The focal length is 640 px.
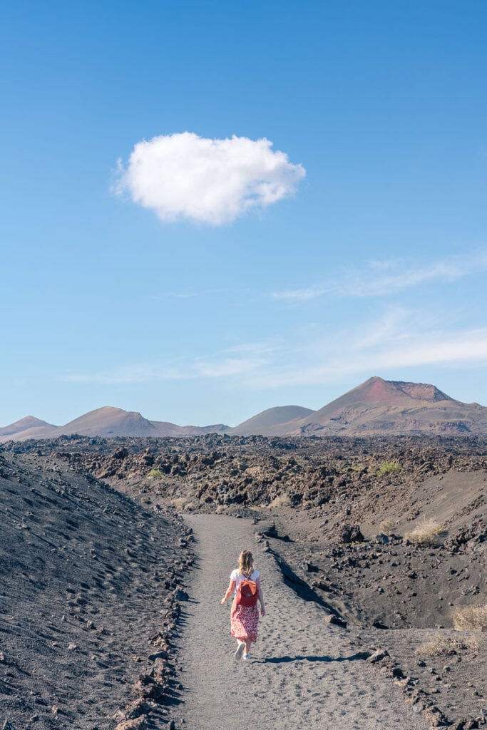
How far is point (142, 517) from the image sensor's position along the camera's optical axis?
85.5ft

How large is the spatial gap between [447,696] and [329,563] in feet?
42.8

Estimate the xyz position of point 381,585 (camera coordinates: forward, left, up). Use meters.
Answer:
(17.86, -3.87, -6.20)

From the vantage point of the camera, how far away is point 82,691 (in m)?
7.59

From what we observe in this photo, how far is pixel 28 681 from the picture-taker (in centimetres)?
723

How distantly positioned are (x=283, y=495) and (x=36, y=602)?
1105 inches

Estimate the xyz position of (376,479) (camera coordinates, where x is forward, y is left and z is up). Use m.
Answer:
(34.16, -7.16, -6.15)

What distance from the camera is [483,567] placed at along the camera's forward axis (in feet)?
54.0

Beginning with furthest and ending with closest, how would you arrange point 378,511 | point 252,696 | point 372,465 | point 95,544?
1. point 372,465
2. point 378,511
3. point 95,544
4. point 252,696

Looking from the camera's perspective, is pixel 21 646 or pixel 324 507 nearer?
pixel 21 646

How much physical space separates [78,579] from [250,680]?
5.78 m

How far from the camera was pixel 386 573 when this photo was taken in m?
18.4

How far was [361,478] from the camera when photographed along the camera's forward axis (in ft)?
117

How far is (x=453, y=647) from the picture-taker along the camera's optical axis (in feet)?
32.0

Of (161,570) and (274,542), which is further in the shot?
(274,542)

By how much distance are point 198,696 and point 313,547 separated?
636 inches

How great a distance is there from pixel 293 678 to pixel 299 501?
27846 millimetres

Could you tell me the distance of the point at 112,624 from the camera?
1122 centimetres

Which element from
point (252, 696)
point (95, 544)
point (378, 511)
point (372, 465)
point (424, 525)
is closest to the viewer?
point (252, 696)

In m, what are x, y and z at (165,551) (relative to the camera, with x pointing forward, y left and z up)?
(20.55, 2.51, -6.03)

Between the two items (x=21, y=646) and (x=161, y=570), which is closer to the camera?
(x=21, y=646)

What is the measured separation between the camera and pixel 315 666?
8.96 meters

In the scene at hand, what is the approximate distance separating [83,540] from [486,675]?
11.0m
